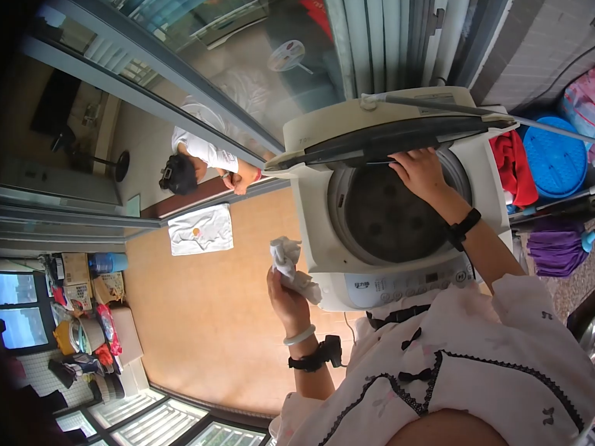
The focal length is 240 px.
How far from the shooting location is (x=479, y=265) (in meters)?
0.317

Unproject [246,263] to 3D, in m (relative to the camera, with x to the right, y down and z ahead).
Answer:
(-0.347, 0.269, 1.554)

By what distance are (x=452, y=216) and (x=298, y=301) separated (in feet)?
1.072

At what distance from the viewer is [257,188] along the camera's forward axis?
147.8cm

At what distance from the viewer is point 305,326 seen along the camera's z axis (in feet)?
1.358

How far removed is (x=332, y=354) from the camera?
41.1cm

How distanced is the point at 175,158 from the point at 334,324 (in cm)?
126.2

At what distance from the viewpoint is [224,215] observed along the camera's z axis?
1552 mm

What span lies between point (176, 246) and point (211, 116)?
47.05 inches

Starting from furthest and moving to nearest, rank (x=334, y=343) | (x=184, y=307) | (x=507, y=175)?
1. (x=184, y=307)
2. (x=507, y=175)
3. (x=334, y=343)

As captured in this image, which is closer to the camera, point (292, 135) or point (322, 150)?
point (322, 150)

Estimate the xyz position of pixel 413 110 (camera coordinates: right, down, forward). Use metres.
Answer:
(0.267, -0.269, 0.464)

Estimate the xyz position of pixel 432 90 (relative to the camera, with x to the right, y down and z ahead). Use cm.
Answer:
(31.8, -32.9, 44.3)

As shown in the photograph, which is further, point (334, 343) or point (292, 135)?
point (292, 135)

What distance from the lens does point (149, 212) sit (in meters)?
1.803

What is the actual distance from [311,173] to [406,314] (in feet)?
1.283

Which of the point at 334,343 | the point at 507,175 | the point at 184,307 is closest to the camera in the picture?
the point at 334,343

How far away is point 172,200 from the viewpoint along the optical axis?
5.636ft

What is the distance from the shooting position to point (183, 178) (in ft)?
3.245

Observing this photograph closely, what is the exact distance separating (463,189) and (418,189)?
0.255m

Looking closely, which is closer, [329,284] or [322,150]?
[322,150]

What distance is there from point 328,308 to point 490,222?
459 mm

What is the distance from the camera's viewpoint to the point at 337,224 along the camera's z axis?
0.625 meters
